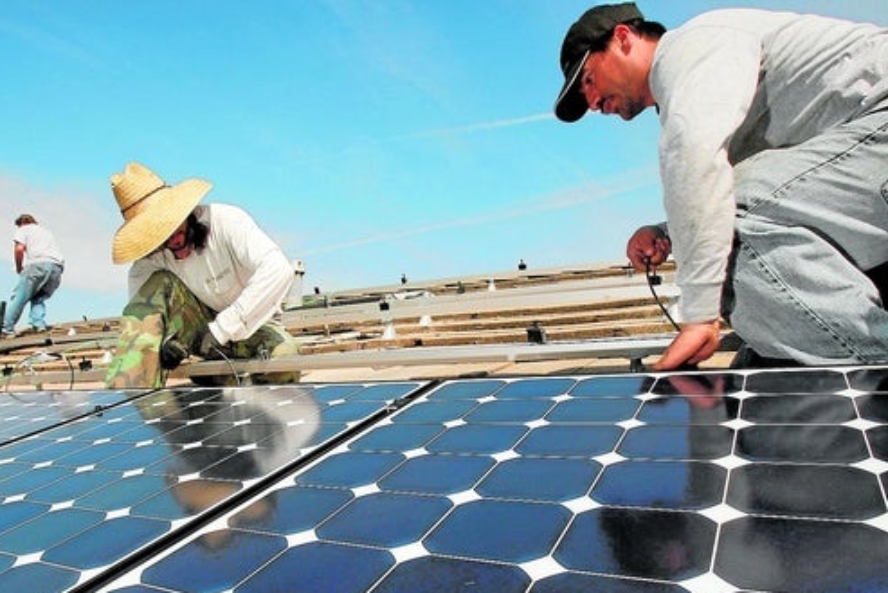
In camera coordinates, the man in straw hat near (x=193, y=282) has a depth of 2.4 m.
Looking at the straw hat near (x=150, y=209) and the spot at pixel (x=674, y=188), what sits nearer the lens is the spot at pixel (x=674, y=188).
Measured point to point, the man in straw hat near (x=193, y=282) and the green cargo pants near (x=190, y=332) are 0.2 m apart.
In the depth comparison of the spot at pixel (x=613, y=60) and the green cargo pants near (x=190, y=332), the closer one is the spot at pixel (x=613, y=60).
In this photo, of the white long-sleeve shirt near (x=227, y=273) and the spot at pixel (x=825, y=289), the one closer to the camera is the spot at pixel (x=825, y=289).
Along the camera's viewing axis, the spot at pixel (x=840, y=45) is 1.4 m out.
